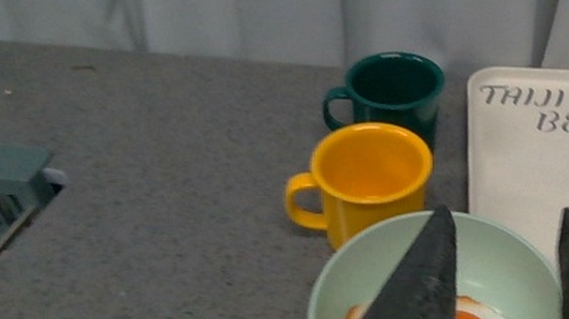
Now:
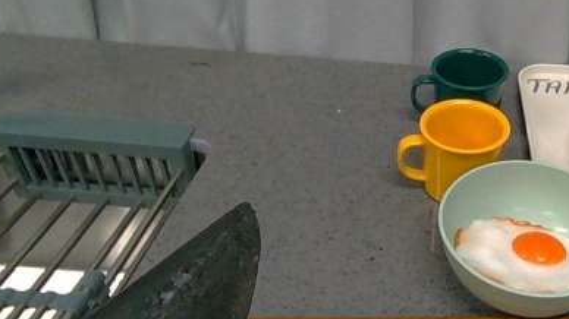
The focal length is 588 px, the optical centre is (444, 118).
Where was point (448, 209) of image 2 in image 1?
[330, 285]
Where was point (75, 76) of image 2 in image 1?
out of view
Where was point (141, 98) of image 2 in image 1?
[0, 113]
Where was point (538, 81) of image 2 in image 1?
[494, 88]
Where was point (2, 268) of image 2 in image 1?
out of view
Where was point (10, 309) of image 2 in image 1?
out of view
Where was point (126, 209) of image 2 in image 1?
out of view
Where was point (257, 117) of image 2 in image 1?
[137, 138]
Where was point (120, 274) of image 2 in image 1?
out of view
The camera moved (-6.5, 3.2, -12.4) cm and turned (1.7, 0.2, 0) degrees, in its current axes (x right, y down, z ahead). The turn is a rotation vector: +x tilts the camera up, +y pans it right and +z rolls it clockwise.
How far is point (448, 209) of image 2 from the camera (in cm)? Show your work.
Same point in image 1: (330, 285)
Lens distortion: small
Without the rotation = (330, 285) rotated by (-1.7, -0.2, 0) degrees = (327, 304)
Shift in x = 327 - 448 = -121 px
Pixels from centre = 327 - 444 = -117 px
Depth = (focal length × move right - pixels from centre × move ahead) / shift = (588 × (-6.5) - (-117) × (-12.4)) / (-121) = (-3822 - 1450.8) / (-121) = -5272.8 / (-121) = 43.6 cm
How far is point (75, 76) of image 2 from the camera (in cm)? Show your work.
Same point in image 1: out of view, so can't triangulate
Depth ≈ 67.3 cm
